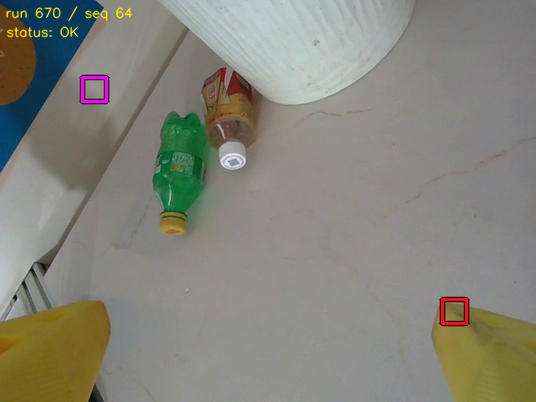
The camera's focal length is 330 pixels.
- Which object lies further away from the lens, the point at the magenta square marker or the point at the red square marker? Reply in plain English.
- Of the pair the point at the magenta square marker and the point at the red square marker, the one farther out is the point at the magenta square marker.
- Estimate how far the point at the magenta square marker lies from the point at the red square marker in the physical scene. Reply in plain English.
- The actual distance between the point at the red square marker and the point at the magenta square marker is close to 71 cm.
